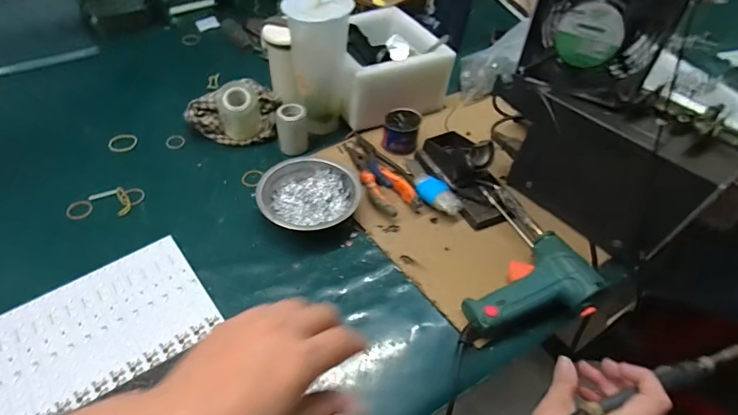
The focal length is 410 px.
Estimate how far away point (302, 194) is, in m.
0.516
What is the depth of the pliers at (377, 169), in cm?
56.8
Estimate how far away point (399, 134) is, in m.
0.582
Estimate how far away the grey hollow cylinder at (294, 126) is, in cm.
60.0
